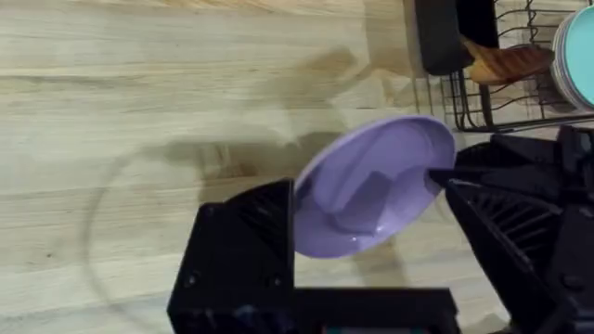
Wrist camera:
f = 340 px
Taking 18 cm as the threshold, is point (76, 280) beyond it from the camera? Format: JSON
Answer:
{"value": true}
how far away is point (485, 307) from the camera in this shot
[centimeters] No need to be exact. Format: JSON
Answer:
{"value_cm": 56}
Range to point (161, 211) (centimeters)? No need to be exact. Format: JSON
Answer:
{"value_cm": 43}
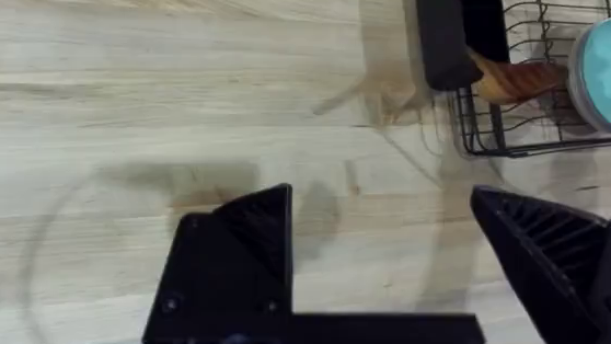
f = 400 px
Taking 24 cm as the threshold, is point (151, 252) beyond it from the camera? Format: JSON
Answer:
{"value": true}
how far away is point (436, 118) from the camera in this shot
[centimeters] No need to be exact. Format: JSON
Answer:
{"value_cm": 57}
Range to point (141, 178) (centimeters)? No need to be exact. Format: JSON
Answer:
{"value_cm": 44}
